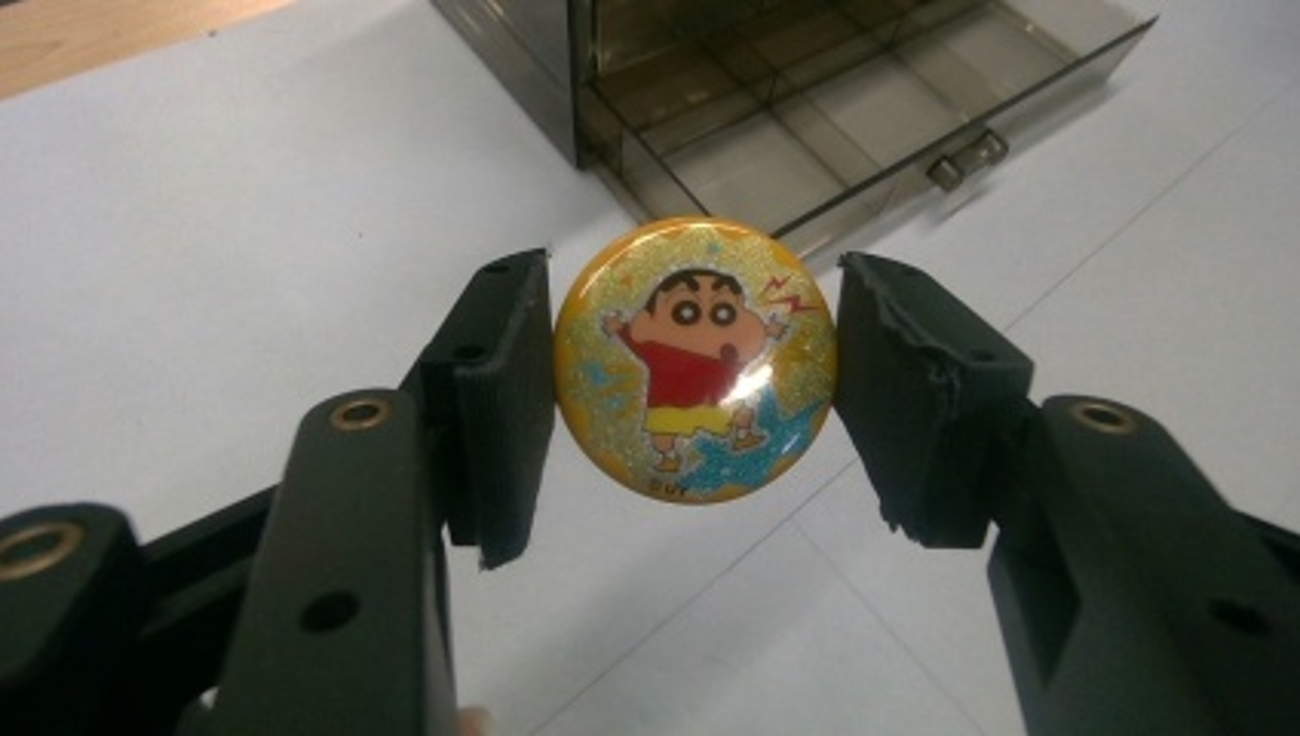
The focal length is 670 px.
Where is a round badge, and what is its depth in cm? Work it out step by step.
Pixel: (691, 326)
Endpoints: (695, 219), (695, 501)
Size in pixels = 501 - 219 = 282 px
Real size ≈ 4.5 cm
Distance from the camera = focal length × real size / size in pixels = 670 × 4.5 / 282 = 10.7 cm
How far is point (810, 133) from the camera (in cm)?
26.6
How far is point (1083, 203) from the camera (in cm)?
25.8
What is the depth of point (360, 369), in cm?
20.4
